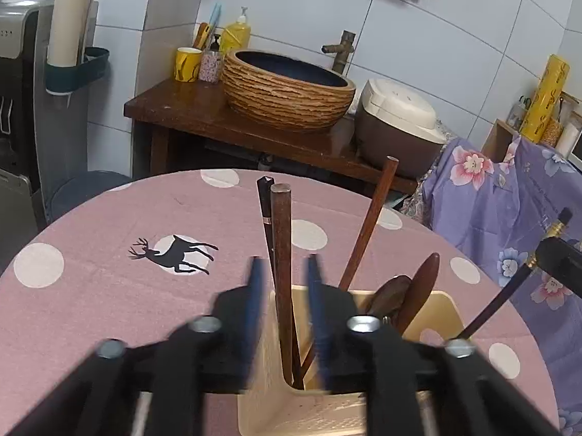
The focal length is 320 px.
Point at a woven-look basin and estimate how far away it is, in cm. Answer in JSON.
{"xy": [289, 91], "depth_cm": 71.6}
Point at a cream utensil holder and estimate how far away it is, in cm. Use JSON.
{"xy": [299, 420], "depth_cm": 16.8}
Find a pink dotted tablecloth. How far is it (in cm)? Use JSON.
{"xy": [78, 302], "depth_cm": 26.7}
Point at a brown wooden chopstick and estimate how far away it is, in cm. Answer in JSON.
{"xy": [283, 251], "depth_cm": 11.6}
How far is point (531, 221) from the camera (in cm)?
79.7
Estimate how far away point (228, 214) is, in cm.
46.7
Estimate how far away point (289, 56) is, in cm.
100.6
